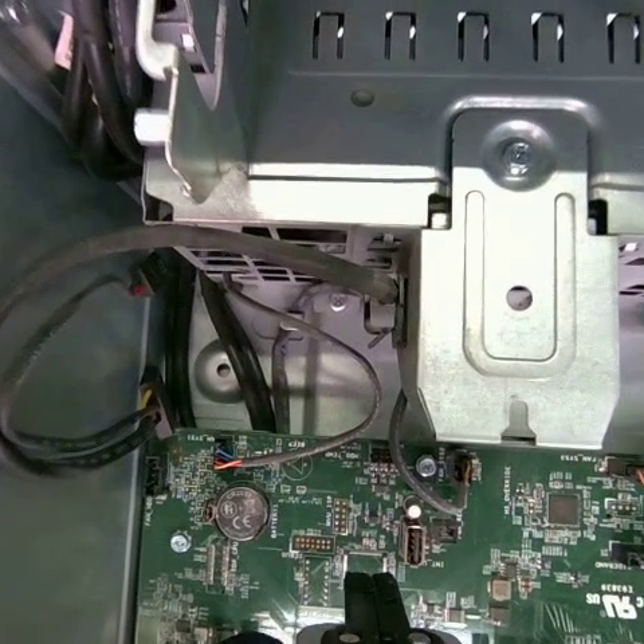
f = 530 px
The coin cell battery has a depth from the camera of 20 centimetres.
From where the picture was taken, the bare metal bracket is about 13 centimetres away.
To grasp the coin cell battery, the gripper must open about 2 centimetres.
